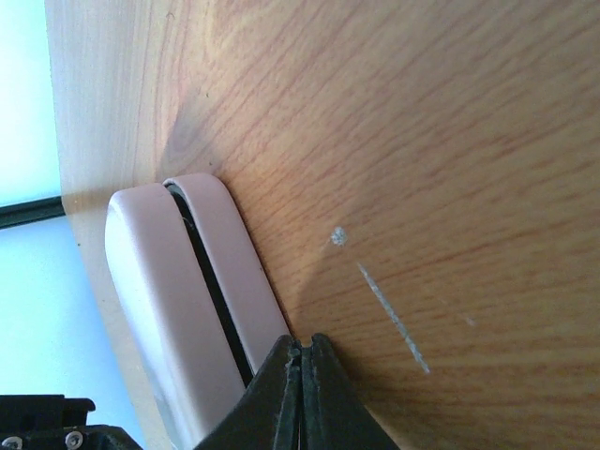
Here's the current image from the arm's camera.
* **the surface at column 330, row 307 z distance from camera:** 9 cm
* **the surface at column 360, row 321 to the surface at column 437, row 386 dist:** 2 cm
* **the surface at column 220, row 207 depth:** 10 cm
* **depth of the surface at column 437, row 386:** 7 cm
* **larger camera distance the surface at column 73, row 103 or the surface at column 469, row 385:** the surface at column 73, row 103
